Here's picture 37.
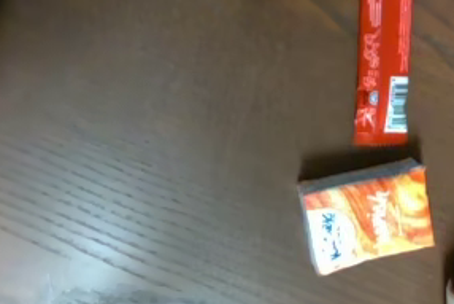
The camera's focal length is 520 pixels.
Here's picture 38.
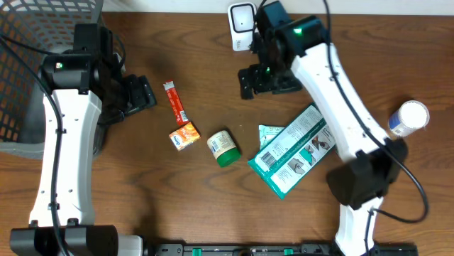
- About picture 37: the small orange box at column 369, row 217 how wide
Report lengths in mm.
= 71
